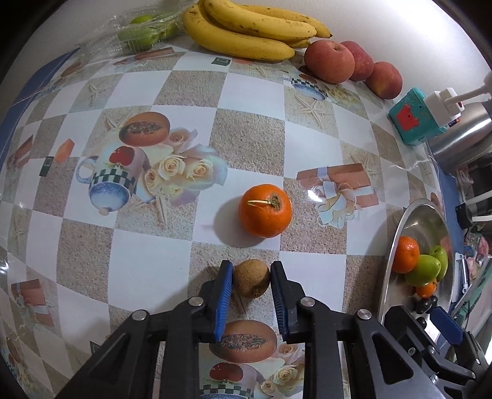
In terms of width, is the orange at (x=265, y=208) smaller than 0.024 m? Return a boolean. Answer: False
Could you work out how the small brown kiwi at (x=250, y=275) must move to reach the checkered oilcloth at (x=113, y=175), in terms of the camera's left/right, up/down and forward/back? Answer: 0.114 m to the left, then 0.070 m up, then 0.014 m forward.
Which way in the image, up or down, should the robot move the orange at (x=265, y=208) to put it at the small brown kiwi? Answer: Down.
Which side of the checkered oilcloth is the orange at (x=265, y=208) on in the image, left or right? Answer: Right.
